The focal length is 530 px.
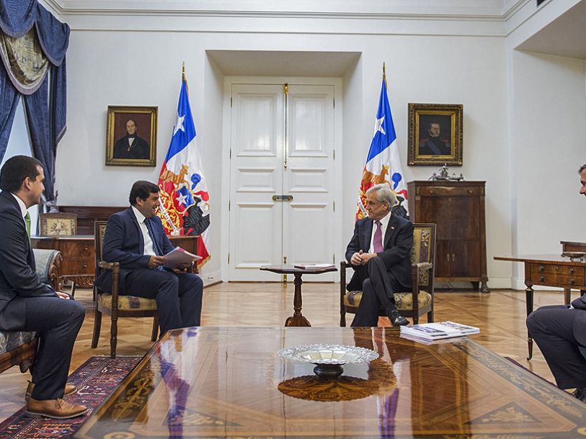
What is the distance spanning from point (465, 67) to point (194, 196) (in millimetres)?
4122

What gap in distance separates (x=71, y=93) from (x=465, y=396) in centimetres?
695

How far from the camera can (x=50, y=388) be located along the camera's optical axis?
2349 mm

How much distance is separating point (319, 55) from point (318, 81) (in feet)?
3.04

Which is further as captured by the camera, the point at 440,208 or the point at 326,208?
the point at 326,208

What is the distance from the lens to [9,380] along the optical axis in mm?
2988

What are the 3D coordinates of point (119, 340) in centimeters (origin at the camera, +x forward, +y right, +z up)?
(406, -133, -93)

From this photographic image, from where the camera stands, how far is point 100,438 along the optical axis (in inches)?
45.8

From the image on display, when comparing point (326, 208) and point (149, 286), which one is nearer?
point (149, 286)

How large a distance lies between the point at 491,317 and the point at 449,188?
2246 millimetres

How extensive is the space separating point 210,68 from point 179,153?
1470 millimetres

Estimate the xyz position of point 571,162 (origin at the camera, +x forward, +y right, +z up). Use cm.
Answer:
(716, 379, 78)

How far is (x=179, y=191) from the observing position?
675cm

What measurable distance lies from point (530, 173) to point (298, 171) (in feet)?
10.9

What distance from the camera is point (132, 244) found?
3589 mm

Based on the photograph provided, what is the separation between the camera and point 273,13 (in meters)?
7.26

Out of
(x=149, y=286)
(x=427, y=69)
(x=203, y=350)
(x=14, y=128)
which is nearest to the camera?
(x=203, y=350)

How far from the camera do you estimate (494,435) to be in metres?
1.21

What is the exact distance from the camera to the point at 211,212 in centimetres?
747

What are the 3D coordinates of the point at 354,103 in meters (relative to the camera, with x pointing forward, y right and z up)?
(7.58, 0.89, 1.66)

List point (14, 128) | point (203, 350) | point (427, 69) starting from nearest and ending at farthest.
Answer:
point (203, 350) → point (14, 128) → point (427, 69)

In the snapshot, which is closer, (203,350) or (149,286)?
(203,350)

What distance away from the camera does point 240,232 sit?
818 centimetres
